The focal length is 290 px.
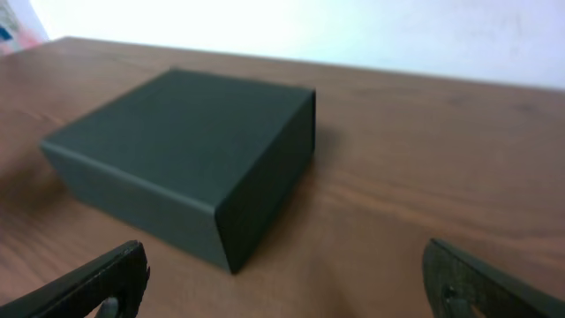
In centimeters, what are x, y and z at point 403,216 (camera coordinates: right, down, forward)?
(11.6, 5.6, 26.8)

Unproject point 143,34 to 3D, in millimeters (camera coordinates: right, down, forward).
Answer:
(-367, -332, 766)

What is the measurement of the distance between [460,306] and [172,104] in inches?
11.15

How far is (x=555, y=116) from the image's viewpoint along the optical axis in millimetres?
384

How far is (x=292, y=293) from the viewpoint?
0.217m

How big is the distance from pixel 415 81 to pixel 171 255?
458 millimetres

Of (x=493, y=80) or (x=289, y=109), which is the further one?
(x=493, y=80)

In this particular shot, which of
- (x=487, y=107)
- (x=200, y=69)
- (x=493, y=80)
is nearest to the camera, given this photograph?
(x=487, y=107)

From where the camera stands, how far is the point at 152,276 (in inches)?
9.18

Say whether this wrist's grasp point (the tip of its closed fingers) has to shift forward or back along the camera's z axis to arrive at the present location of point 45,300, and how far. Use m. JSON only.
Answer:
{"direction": "back", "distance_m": 0.033}

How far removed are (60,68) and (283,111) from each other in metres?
0.616

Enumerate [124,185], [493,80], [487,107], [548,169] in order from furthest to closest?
[493,80]
[487,107]
[548,169]
[124,185]

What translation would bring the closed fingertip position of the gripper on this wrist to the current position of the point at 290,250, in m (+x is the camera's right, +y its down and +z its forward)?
(0.010, 0.045, 0.152)

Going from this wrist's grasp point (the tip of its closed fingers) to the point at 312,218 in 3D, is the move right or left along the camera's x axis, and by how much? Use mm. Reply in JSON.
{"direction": "right", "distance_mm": 31}

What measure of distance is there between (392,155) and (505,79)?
29.7 centimetres

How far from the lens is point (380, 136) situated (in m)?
0.369

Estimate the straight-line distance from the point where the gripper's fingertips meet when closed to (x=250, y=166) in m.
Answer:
0.126

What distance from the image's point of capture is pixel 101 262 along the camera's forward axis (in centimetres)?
7.8

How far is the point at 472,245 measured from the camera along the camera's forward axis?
0.791ft

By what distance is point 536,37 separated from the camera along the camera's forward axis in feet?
1.391

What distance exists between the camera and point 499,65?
460 millimetres

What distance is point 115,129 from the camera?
0.261 metres

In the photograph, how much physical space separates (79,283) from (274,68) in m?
0.532

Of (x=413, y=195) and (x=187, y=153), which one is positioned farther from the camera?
(x=413, y=195)

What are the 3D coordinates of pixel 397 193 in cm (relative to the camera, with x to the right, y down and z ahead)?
(12.0, 3.7, 29.1)

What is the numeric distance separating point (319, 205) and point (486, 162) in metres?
0.203
